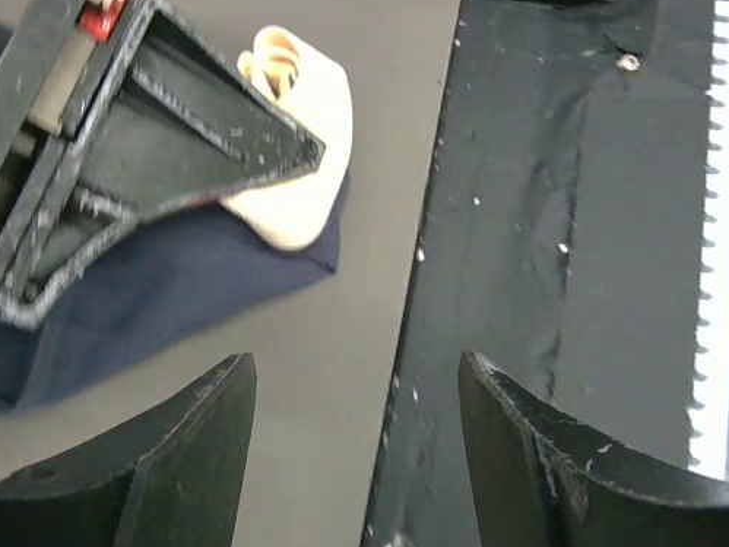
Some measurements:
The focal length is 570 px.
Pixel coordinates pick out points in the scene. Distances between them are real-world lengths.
I'd like to know the distance between point 88,60 and point 143,215. -> Just about 0.044 m.
I'd like to know the distance between point 158,486 and point 76,528. -> Just about 0.023 m.
I'd like to know the distance between point 371,66 and point 200,306. -> Just about 0.131 m.
